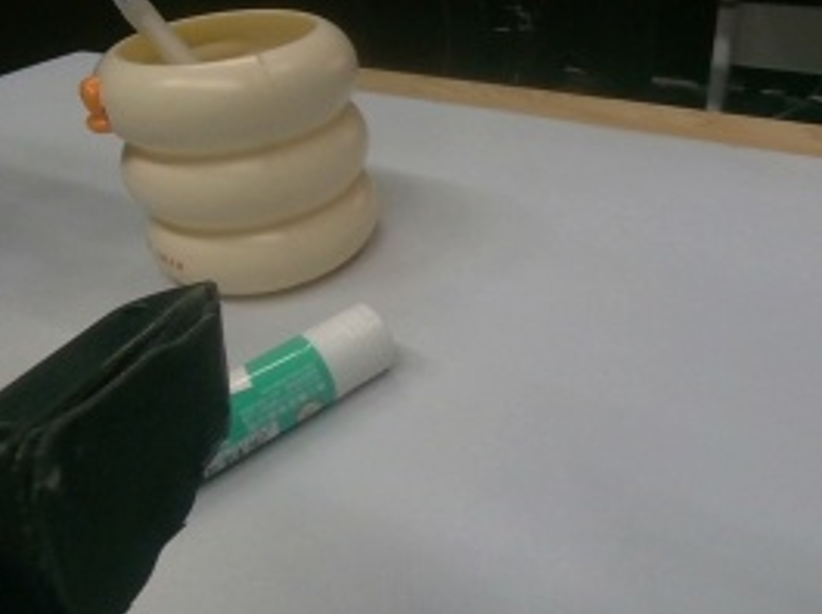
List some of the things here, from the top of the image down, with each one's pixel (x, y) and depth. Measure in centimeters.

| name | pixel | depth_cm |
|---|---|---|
| cream pen holder | [246, 162] | 25.2 |
| green white glue stick | [308, 373] | 21.7 |

